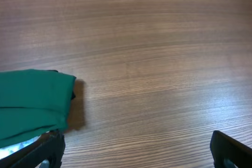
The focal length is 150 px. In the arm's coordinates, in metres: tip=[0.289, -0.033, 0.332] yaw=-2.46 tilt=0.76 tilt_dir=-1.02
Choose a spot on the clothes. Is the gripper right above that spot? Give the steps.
Clothes: at (26, 105)
Spot straight below the gripper: (123, 131)
Offset right in the picture ≈ -0.210 m
Offset up in the picture ≈ 0.052 m
Picture right, in the arm's axes = (cos(yaw), sin(yaw)) = (cos(-2.46), sin(-2.46)) = (-0.777, -0.630)
Picture up, in the arm's axes = (-sin(yaw), cos(yaw)) = (0.630, -0.777)
Move = offset right × picture right + offset up × picture up = -0.210 × (-0.777, -0.630) + 0.052 × (0.630, -0.777) = (0.196, 0.092) m
Target = tip + move = (0.289, -0.033) + (0.196, 0.092) = (0.485, 0.059) m
Length of the move = √(0.196² + 0.092²) = 0.217 m
Lined up (within 0.02 m)? 0.217 ≥ 0.02, so no
